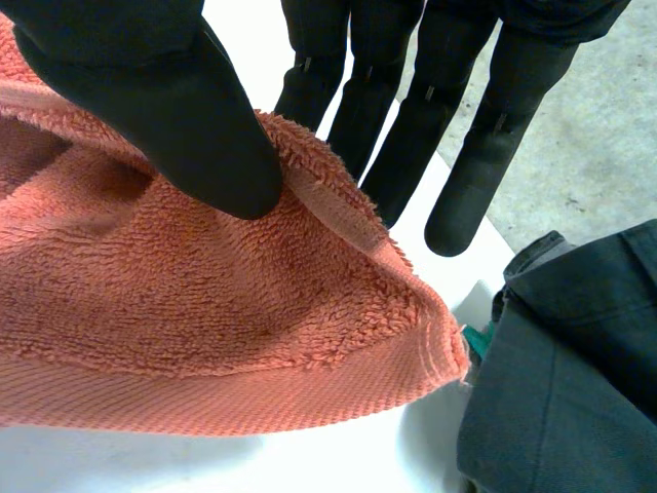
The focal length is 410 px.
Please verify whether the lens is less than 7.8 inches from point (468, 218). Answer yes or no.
Yes
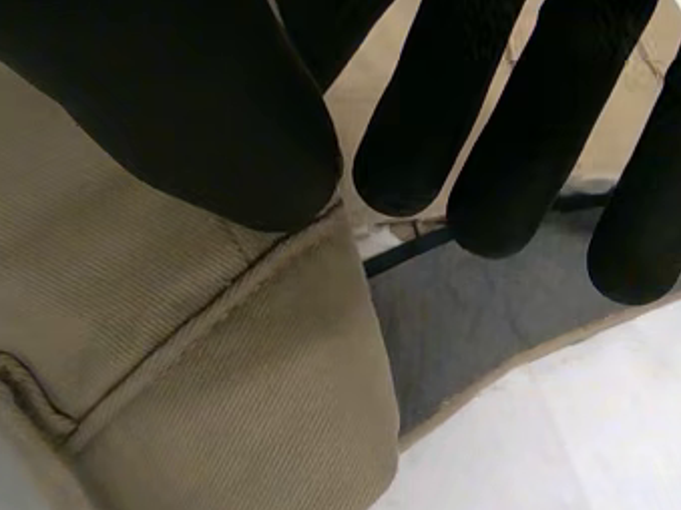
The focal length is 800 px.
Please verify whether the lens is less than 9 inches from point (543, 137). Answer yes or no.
Yes
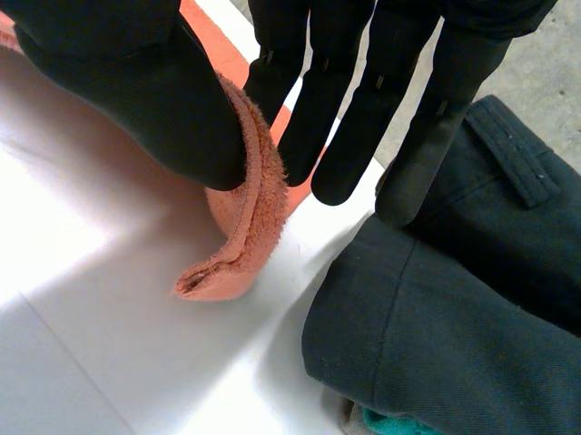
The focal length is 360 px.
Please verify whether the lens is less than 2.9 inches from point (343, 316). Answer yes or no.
No
